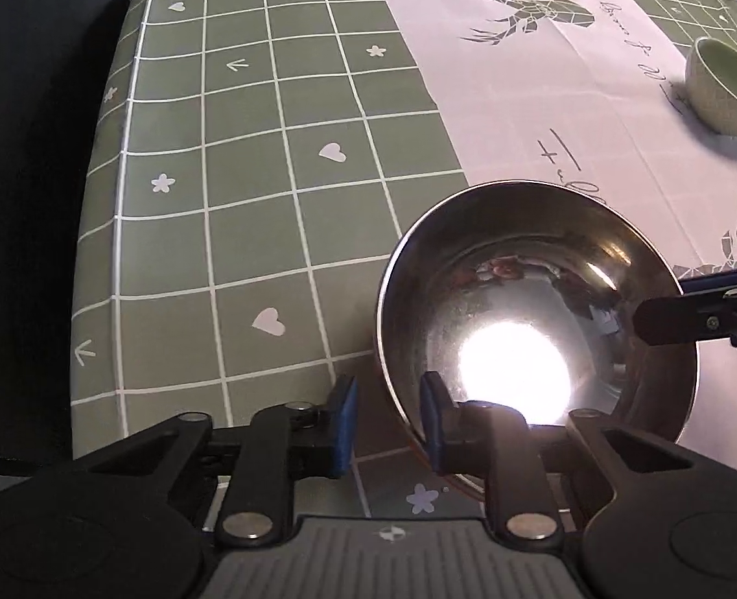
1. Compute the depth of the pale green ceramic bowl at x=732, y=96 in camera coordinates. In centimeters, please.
27.0 centimeters
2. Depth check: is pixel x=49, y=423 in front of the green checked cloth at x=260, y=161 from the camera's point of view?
Yep
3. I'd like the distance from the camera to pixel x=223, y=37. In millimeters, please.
315 millimeters
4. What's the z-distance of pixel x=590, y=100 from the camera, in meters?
0.317 meters
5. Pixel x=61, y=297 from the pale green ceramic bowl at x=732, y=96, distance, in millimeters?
479 millimeters
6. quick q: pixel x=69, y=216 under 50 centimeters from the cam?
Yep
